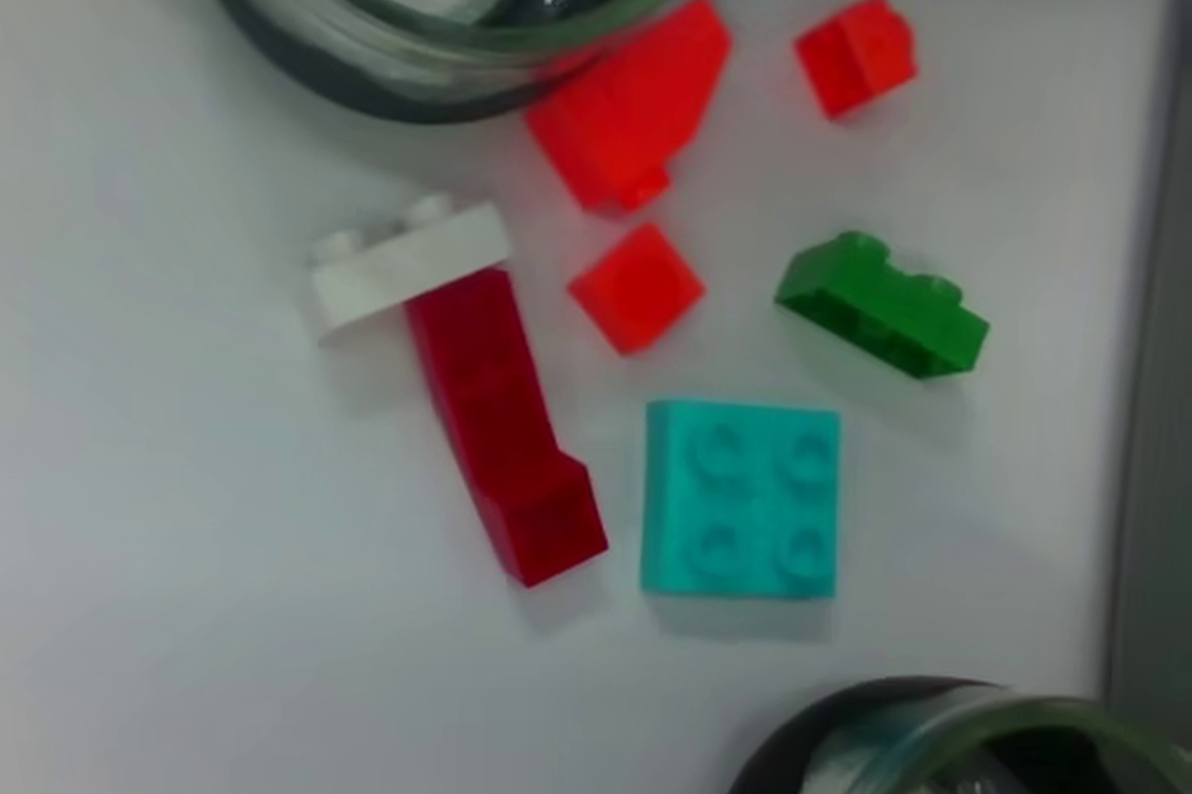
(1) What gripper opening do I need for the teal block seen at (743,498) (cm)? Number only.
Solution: 3.3
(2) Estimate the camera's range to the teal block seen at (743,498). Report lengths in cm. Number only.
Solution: 24.0
